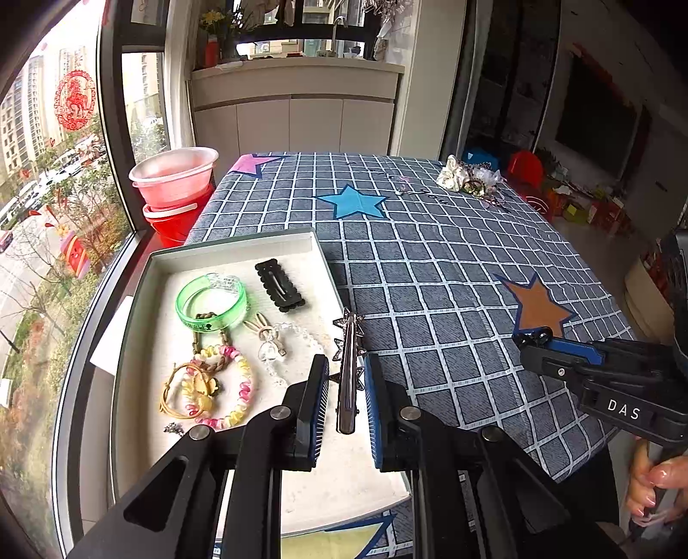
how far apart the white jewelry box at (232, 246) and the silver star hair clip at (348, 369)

Approximately 0.235 meters

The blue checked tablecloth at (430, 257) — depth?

Approximately 0.342 meters

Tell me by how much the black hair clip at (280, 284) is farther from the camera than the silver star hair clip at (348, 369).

Approximately 0.152 meters

